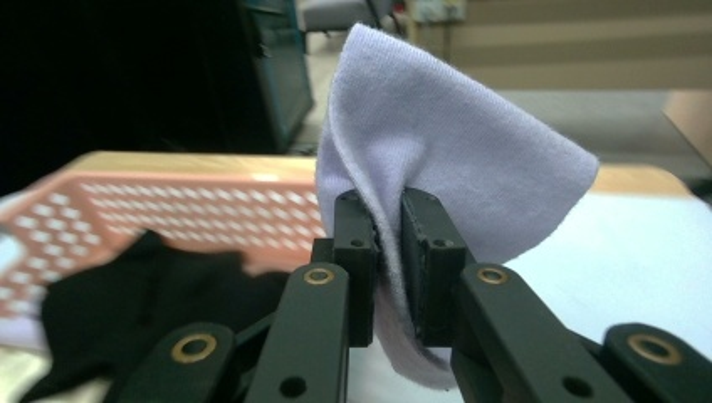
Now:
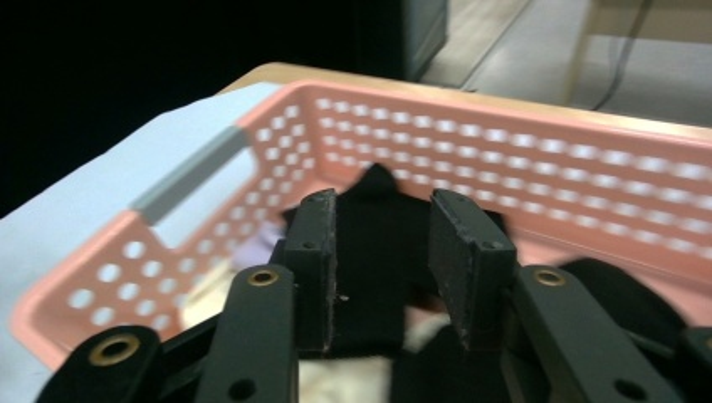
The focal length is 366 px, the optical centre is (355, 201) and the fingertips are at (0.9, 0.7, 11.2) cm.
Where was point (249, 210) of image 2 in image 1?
[17, 288]
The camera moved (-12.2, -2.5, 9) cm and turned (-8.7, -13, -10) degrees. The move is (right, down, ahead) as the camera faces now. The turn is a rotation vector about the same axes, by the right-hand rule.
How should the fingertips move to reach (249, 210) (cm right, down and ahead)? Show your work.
Match in image 1: (17, 288)
Lens distortion: small
Without the rotation = (17, 288) rotated by (8.7, 13, 10) degrees = (145, 179)
Disparity in x = 145 - 249 = -104 px
Pixels from centre = 145 - 355 = -210 px
Depth = (focal length * move right - pixels from centre * move ahead) / disparity = (366 * (-12.2) - (-210) * 9) / (-104) = (-4465.2 - (-1890)) / (-104) = -2575.2 / (-104) = 24.8 cm
Right of the camera = (x - centre x) * depth / focal length = (249 - 355) * 24.8 / 366 = -7.2 cm
Down from the camera = (y - centre y) * depth / focal length = (210 - 201) * 24.8 / 366 = 0.6 cm
From the fingertips = (right, down, depth) - fingertips = (-7.2, 0.6, 24.8) - (0.9, 0.7, 11.2) = (-8.1, -0.1, 13.6) cm
Between the fingers? no
